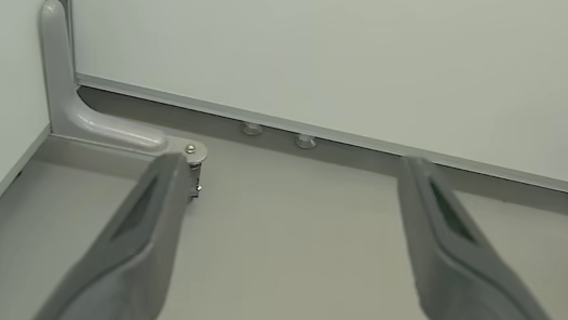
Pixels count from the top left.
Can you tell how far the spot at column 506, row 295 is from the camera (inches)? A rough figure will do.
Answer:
3 inches
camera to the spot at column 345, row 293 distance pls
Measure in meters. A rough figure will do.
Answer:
0.70 meters
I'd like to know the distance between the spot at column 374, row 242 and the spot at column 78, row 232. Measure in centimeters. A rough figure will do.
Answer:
42 centimeters
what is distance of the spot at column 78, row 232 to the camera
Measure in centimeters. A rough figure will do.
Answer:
70 centimeters
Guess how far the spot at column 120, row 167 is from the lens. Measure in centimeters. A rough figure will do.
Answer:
80 centimeters
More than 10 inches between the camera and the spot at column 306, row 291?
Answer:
Yes
